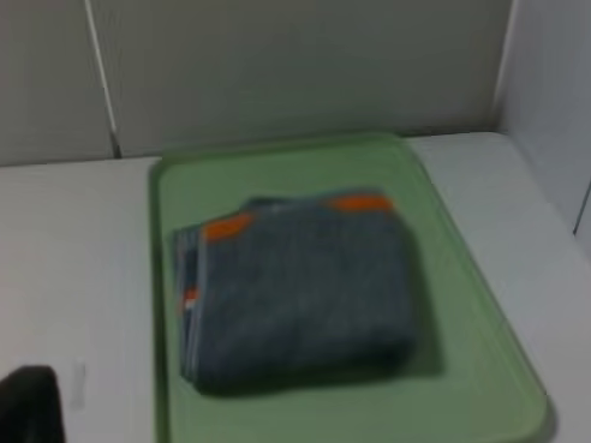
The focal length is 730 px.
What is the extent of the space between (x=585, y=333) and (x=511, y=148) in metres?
0.23

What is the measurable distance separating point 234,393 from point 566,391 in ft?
0.74

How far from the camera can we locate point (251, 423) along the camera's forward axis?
0.48 metres

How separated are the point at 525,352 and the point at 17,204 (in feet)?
1.45

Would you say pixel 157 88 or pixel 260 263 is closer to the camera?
pixel 260 263

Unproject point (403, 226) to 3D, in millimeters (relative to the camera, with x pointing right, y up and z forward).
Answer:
(86, -4, 583)

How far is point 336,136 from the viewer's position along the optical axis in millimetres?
706

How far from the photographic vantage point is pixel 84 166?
693mm

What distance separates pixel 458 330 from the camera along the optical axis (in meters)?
0.54

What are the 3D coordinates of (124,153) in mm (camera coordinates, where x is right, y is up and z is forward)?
(-160, 64, 692)

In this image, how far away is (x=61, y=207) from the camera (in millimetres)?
649

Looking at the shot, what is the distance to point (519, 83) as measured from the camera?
67.4 cm

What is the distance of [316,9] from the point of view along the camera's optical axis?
0.61 meters

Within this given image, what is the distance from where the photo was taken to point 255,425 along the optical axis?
1.570 feet

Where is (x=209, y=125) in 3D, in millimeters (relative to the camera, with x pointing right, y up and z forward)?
(-80, 89, 683)

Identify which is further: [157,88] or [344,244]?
[157,88]

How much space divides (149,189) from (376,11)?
252 mm

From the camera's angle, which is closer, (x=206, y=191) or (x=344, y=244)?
(x=344, y=244)

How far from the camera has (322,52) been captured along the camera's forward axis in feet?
2.11

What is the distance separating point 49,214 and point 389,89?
32.4cm

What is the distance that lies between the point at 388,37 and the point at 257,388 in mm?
329
